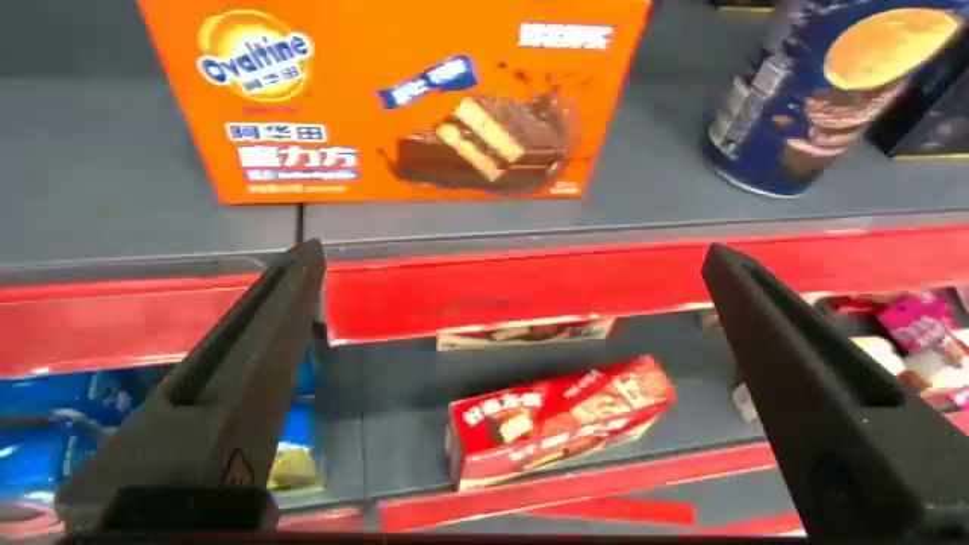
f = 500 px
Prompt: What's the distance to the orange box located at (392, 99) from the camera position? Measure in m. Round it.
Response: I'd say 0.20 metres.

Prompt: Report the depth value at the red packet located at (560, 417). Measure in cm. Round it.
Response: Approximately 50 centimetres.

